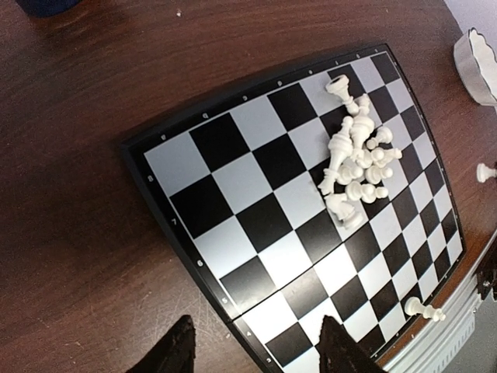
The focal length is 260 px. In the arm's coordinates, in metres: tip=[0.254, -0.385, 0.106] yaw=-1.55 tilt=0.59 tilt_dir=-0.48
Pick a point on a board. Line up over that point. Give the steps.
Board: at (227, 171)
Spot straight below the gripper: (222, 282)
Gap right in the picture ≈ 0.003 m
Gap up in the picture ≈ 0.075 m
Picture right, in the arm's axes = (cos(yaw), sin(yaw)) = (cos(-1.55), sin(-1.55)) = (0.021, -1.000)
Picture up, in the arm's axes = (-sin(yaw), cos(yaw)) = (1.000, 0.021)
Move = gap right × picture right + gap up × picture up = 0.003 × (0.021, -1.000) + 0.075 × (1.000, 0.021) = (0.075, -0.001) m
New position = tip + move = (0.254, -0.385) + (0.075, -0.001) = (0.329, -0.386) m
Length of the move = √(0.075² + (-0.001)²) = 0.075 m
Lined up before moving (within 0.02 m)? 0.075 ≥ 0.02, so no
